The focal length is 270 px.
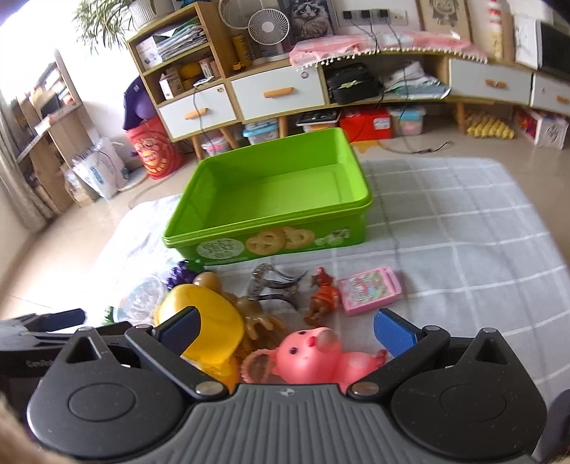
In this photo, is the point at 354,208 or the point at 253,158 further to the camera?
the point at 253,158

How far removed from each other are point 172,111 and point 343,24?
911 millimetres

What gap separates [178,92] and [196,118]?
0.565ft

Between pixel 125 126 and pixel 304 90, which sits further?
pixel 125 126

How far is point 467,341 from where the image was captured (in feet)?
0.247

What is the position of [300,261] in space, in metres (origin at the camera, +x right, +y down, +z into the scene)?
(0.016, 0.016, 0.307)

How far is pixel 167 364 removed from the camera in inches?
2.53

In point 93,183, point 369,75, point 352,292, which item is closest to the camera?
point 352,292

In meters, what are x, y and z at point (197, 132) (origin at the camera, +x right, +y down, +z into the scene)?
(-0.429, -0.553, 1.137)

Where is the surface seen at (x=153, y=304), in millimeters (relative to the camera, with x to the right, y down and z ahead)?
(-133, 56, 237)

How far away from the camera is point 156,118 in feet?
3.825

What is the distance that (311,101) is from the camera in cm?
98.4

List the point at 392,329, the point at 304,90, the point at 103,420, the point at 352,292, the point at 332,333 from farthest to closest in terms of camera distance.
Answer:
the point at 304,90
the point at 352,292
the point at 332,333
the point at 392,329
the point at 103,420

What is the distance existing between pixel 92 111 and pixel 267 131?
133.4 cm

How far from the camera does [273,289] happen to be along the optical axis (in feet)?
0.807

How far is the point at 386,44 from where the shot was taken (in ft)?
2.487

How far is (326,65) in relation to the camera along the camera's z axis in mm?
891

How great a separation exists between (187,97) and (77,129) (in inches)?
44.59

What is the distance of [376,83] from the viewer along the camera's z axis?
2.842 ft

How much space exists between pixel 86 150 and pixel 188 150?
2.568ft

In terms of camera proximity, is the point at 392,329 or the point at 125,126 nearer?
the point at 392,329

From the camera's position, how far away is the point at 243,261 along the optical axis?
0.328 metres

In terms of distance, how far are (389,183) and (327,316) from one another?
233 millimetres
